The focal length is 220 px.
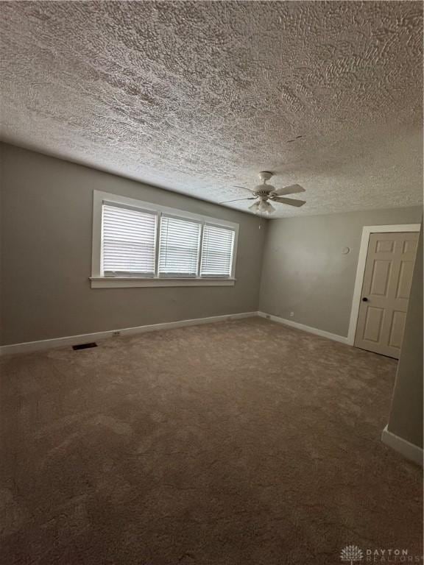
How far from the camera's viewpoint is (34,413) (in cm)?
189

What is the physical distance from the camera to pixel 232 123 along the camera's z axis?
6.08ft

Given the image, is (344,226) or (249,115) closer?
(249,115)

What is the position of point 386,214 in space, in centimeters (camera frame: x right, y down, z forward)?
(300, -117, 385)

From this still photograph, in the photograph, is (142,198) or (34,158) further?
(142,198)

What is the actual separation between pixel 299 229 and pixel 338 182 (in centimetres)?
217

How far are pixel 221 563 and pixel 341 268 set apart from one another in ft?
14.6

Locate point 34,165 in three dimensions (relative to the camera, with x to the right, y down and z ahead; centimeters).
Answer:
(-218, -145, 276)

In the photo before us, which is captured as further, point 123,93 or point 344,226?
point 344,226

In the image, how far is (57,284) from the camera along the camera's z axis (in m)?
3.06

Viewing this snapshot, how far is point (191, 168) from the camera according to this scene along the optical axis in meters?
2.84

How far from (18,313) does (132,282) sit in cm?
149

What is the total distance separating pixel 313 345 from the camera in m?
4.02

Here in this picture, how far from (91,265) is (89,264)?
4cm

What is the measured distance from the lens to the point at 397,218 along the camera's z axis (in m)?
3.73

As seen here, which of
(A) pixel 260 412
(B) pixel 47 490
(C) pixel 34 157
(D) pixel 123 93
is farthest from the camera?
(C) pixel 34 157

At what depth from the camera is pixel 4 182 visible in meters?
2.60

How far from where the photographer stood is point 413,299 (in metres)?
1.70

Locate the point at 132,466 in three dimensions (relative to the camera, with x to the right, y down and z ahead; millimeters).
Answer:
(-526, 1222, 1491)

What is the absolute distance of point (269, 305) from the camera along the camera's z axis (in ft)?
18.4

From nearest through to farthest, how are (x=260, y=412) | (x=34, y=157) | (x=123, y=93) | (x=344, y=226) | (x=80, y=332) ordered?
1. (x=123, y=93)
2. (x=260, y=412)
3. (x=34, y=157)
4. (x=80, y=332)
5. (x=344, y=226)

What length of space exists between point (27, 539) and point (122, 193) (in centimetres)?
355

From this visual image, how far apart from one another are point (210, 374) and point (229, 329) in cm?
181
